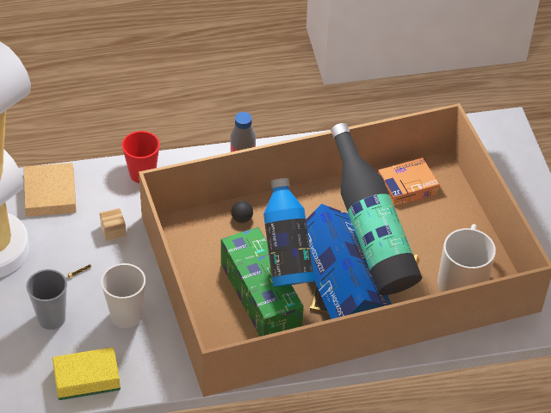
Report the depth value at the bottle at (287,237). 229cm from the camera.
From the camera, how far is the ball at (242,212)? Roughly 250cm from the viewpoint.
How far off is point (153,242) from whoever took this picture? About 246cm from the camera.
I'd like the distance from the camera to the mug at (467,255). Close to 246cm.
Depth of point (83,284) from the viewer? Point (83,284) sits about 243cm away.
